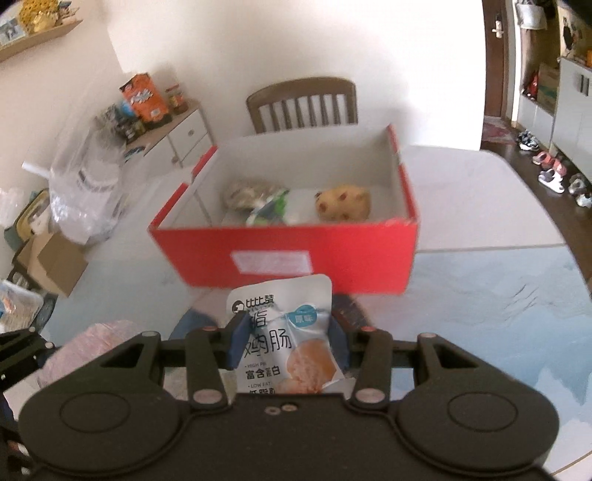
The distance from the camera to the sausage pouch seen at (285,333) is 0.129 metres.
From the viewpoint of this photo, the red box seen at (289,255) is 0.262 metres away.
The distance between the lens and the point at (481,209) is 0.336 metres.
The point at (487,60) appears at a camera distance of 1.652 metres.
